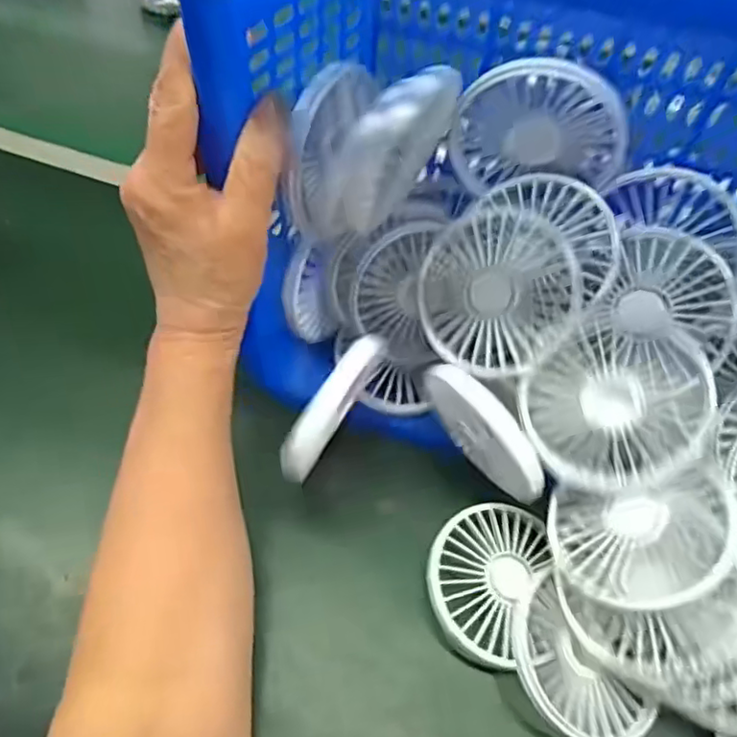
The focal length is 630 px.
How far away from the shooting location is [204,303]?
0.290 meters

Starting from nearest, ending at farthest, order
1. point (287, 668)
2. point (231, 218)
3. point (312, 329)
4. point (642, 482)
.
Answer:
point (231, 218) → point (642, 482) → point (287, 668) → point (312, 329)

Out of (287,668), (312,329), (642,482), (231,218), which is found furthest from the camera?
(312,329)

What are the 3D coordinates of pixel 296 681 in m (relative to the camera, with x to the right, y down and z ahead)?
(-0.039, 0.170, 0.342)

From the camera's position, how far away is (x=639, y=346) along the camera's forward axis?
0.317 meters

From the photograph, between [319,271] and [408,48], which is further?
[319,271]

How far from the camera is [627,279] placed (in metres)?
0.328

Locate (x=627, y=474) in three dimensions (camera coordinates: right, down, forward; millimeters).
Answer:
(130, 53, 316)

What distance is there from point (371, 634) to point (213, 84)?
0.290 metres

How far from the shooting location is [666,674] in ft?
0.980

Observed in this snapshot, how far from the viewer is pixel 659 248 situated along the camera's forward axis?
32.6 cm

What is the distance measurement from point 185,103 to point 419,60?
13.3 centimetres

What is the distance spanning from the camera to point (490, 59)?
12.37 inches

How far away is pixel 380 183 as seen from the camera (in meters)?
0.294

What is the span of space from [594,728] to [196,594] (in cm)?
20.9

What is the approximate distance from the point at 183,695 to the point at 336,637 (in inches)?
4.29

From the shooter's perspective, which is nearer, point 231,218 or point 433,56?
point 231,218

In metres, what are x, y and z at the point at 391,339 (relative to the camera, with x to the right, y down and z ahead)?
(0.014, -0.019, 0.404)

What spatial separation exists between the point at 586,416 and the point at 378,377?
13.8cm

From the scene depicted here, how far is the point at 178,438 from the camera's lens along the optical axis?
28.4 centimetres

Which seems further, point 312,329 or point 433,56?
point 312,329

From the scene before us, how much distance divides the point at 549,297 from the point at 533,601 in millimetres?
165

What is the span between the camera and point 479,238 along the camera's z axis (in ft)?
1.100
